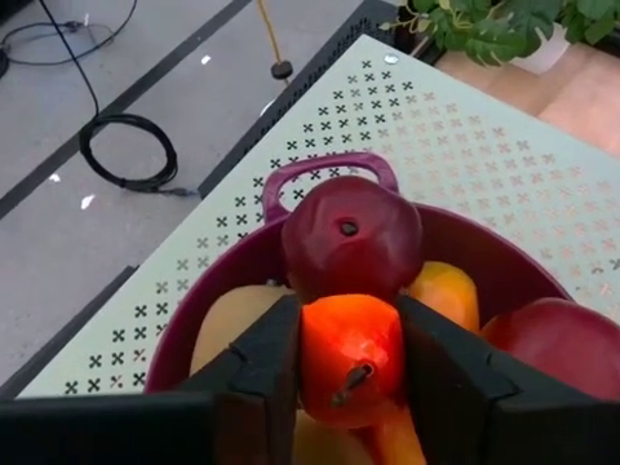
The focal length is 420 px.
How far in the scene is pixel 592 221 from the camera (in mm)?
219

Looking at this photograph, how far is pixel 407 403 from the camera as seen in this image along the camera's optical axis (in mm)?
93

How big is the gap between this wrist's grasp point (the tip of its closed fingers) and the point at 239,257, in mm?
57

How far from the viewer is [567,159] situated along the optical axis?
0.796 ft

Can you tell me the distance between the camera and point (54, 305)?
4.163 feet

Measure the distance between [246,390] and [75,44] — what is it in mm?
2134

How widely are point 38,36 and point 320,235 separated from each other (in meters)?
2.226

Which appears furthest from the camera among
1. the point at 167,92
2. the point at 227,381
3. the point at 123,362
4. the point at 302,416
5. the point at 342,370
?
the point at 167,92

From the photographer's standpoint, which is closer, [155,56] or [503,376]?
[503,376]

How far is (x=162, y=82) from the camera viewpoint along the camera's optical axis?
5.378ft

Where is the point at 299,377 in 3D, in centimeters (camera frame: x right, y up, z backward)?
(-0.2, -3.1, -8.7)

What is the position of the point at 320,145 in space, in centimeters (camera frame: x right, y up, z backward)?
(0.7, 5.2, -25.1)

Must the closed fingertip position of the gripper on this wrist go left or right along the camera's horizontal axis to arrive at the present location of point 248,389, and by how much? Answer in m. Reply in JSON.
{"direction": "left", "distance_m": 0.019}

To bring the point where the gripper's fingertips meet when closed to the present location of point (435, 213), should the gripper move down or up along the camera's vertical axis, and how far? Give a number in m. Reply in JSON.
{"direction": "up", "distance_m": 0.027}

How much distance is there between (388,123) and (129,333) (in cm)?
18.9

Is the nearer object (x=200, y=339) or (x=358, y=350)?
(x=358, y=350)

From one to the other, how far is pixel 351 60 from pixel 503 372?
10.06 inches

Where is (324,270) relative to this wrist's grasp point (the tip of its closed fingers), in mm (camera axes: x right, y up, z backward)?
(-6, 10, -5)

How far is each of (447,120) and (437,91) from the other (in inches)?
0.94

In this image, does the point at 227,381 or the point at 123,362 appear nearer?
the point at 227,381

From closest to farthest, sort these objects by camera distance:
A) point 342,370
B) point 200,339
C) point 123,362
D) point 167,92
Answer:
point 342,370
point 200,339
point 123,362
point 167,92

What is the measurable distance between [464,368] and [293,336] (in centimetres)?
3.2

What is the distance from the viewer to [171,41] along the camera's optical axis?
1732 millimetres

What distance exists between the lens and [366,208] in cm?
12.0

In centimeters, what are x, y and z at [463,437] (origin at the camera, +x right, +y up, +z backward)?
(2.5, -3.4, -6.8)

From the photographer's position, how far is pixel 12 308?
1.276 metres

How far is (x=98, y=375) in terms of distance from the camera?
204 millimetres
